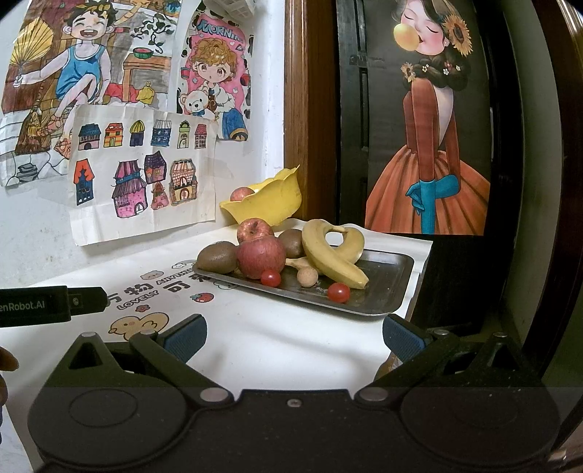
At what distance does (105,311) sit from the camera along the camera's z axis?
0.271 metres

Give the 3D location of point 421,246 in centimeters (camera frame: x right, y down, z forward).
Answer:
(27.6, -1.1, 55.0)

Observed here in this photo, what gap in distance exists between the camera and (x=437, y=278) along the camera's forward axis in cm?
107.8

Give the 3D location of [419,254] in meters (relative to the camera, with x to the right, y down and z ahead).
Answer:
(0.245, 0.007, 0.494)

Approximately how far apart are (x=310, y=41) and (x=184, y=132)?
496 millimetres

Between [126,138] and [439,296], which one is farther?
[439,296]

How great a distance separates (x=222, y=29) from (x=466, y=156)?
997mm

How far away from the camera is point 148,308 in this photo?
0.289 meters

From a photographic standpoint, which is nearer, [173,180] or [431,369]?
[431,369]

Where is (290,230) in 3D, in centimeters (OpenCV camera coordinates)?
(-0.7, -3.5, 45.5)

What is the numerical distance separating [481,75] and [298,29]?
830 mm

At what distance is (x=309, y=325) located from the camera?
27.4 centimetres

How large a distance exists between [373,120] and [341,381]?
36.38 inches

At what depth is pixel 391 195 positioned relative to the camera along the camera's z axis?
37.87 inches

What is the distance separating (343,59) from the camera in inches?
31.65

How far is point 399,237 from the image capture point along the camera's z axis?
0.619m

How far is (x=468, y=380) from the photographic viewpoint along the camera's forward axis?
5.5 cm

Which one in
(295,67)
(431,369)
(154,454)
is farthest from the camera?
(295,67)

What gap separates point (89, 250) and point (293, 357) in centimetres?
42.1

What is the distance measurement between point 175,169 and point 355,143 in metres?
0.633

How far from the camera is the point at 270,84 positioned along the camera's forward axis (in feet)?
2.392

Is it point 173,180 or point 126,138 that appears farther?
point 173,180

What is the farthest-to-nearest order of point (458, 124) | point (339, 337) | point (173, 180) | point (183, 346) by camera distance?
point (458, 124) > point (173, 180) > point (339, 337) > point (183, 346)
